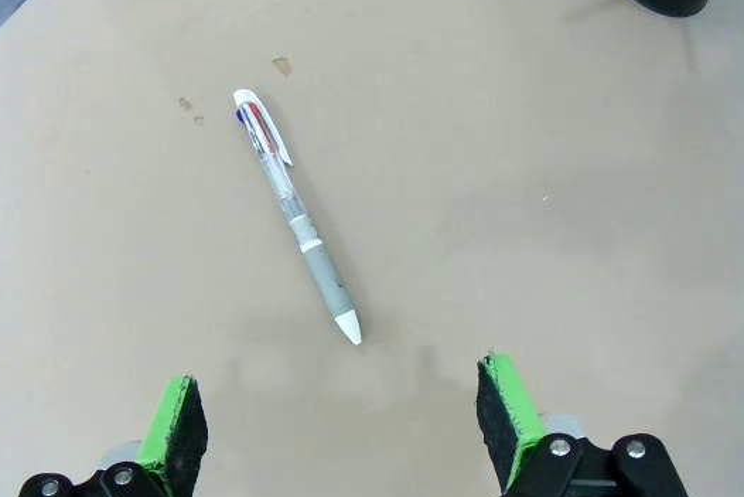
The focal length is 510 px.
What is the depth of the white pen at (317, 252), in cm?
25.9
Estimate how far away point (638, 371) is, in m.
0.217
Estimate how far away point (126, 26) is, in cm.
28.6
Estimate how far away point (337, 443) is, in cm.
24.1
